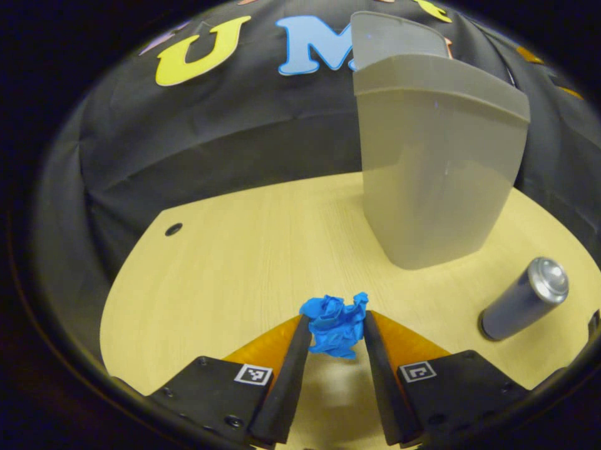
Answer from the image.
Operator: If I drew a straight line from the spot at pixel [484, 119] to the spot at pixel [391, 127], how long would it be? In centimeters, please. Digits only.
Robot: 9.5
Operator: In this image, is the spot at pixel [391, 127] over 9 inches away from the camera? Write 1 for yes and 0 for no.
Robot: 0
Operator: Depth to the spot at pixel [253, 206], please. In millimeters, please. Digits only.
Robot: 453
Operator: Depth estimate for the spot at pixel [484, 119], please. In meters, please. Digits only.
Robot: 0.095
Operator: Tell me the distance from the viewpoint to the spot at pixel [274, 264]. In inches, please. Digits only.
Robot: 11.4
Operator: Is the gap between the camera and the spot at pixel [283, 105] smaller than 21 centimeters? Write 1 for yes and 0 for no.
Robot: 0
